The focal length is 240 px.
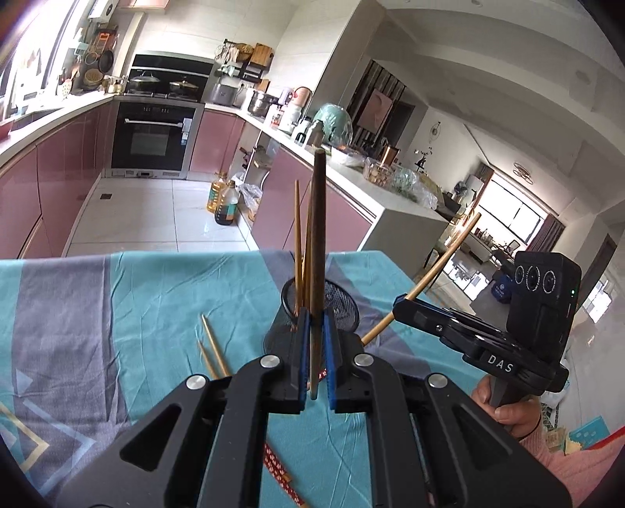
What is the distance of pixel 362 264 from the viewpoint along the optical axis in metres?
0.518

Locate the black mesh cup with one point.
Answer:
(344,309)

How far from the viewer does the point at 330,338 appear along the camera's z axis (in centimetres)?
9.1

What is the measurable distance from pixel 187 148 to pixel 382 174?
68.89 inches

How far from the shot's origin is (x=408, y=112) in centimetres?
346.5

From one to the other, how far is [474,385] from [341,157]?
987 mm

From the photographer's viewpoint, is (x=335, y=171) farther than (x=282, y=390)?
Yes

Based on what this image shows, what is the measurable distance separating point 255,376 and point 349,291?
1.196 feet

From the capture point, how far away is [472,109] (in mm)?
2519

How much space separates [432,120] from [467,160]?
1.768 m

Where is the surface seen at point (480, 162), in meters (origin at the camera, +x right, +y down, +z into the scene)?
(4.327, -2.349, 4.806)

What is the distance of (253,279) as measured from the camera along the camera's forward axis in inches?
13.44

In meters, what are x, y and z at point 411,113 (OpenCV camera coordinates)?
(1.737, -2.479, 3.518)

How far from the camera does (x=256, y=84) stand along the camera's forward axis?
206.3cm

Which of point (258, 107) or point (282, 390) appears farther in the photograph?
point (258, 107)

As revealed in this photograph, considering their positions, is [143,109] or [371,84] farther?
[371,84]

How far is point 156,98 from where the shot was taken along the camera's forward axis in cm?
133.1

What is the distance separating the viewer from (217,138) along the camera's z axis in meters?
1.872

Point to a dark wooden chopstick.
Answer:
(317, 242)
